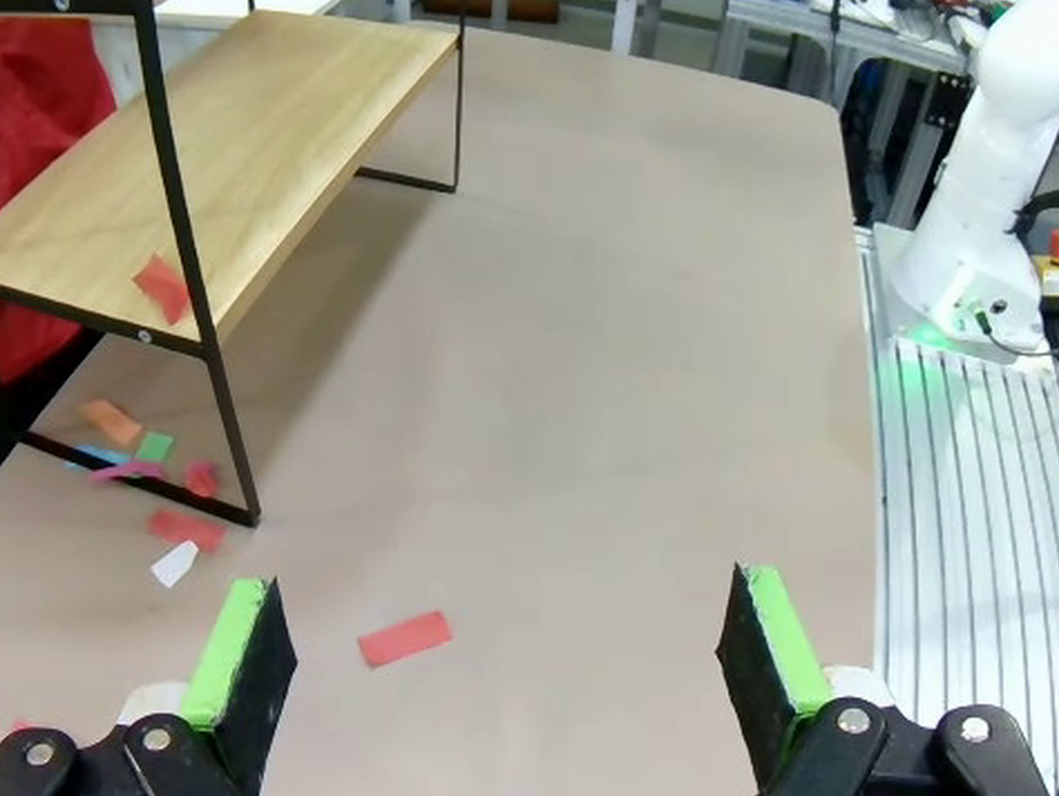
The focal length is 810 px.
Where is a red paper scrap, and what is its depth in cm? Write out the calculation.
Pixel: (418, 633)
Edges: (362, 655), (446, 624)
Apparent size = √((446 - 362)² + (655 - 624)²) = 90 px
Actual size ≈ 5.2 cm
Depth = focal length · actual size / apparent size = 810 · 5.2 / 90 = 46.8 cm
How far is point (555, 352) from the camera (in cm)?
61.6
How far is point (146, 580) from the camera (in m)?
0.458
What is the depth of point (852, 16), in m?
1.698
